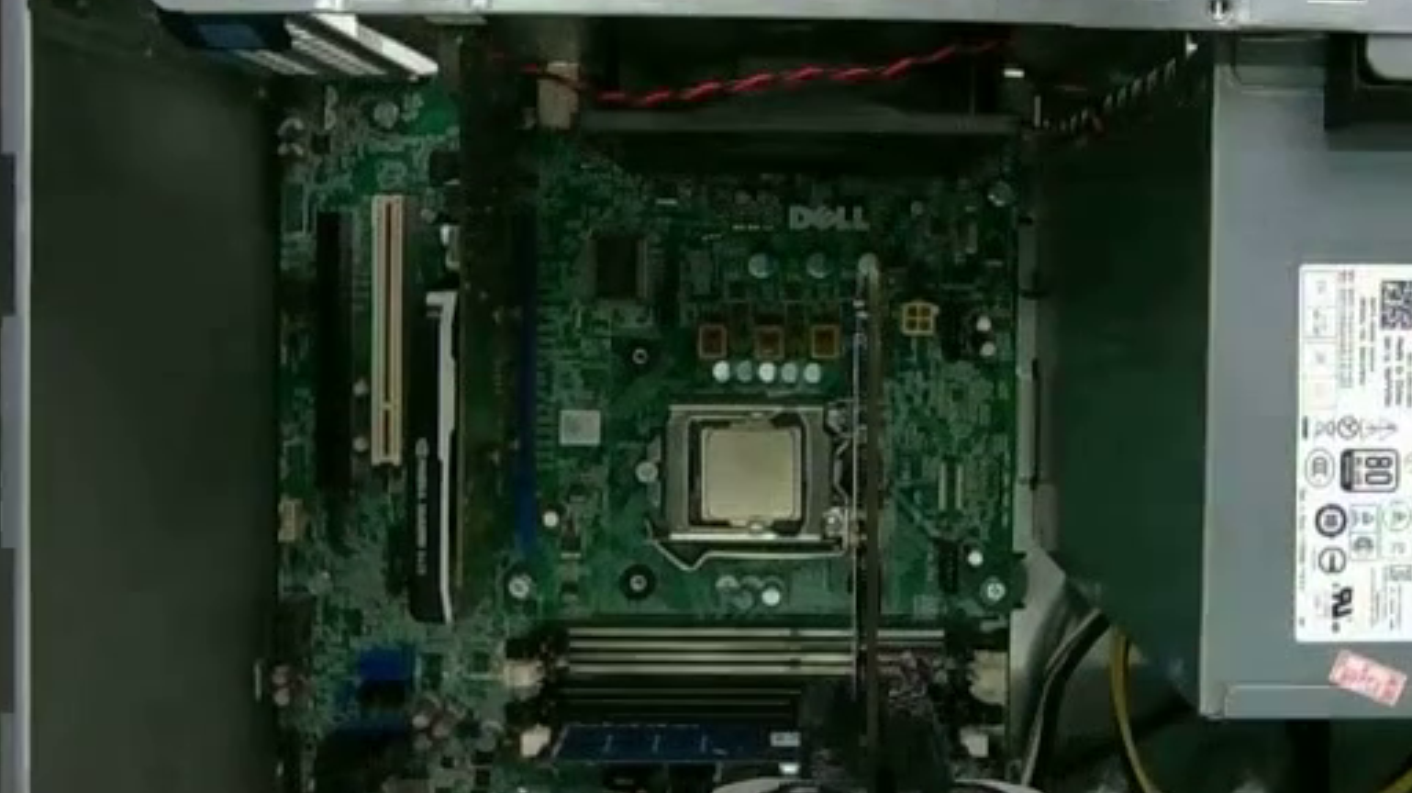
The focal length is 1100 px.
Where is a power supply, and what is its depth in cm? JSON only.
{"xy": [1350, 395], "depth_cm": 22.3}
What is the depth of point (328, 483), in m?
0.355
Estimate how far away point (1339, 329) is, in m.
0.223
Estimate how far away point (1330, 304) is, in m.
0.223
